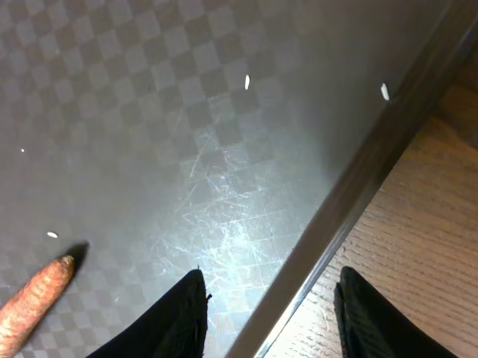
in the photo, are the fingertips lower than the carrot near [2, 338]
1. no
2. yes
1
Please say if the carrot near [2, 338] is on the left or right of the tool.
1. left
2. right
1
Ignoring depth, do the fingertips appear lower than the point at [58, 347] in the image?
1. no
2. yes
1
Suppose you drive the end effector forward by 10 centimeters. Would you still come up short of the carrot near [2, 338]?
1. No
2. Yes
1
